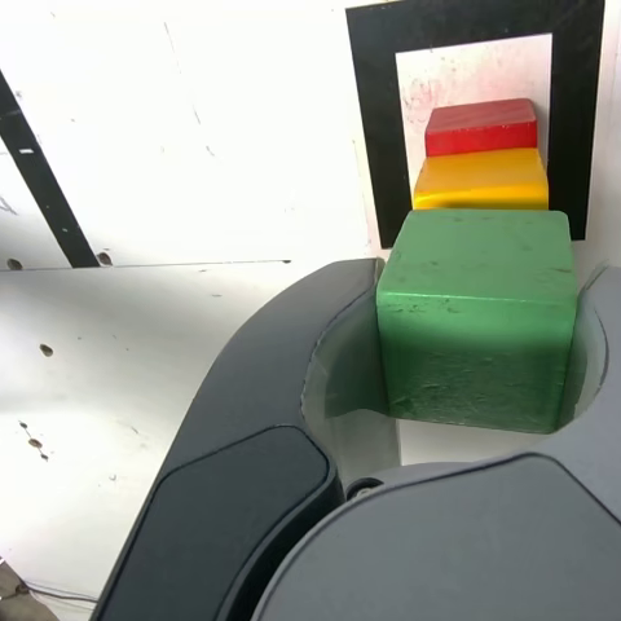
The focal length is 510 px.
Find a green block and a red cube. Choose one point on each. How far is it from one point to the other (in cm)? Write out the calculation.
Green block: at (479, 285), depth ≈ 10.3 cm
Red cube: at (489, 126), depth ≈ 17.8 cm
Difference across the image ≈ 6.3 cm
Depth difference = 17.8 - 10.3 = 7.5 cm
Straight-line distance = sqrt(difference across the image^2 + depth difference^2) = sqrt(6.3^2 + 7.5^2) = 9.8 cm
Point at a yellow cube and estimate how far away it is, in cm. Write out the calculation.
Position in the image: (507, 177)
Edge pixels: (418, 179), (546, 179)
Span in the image = 546 - 418 = 128 px
Real span ≈ 4.1 cm
Depth = focal length * real span / span in the image = 510 * 4.1 / 128 = 16.3 cm
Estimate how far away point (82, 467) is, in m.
0.42
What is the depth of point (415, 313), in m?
0.10
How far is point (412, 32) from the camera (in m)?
0.20
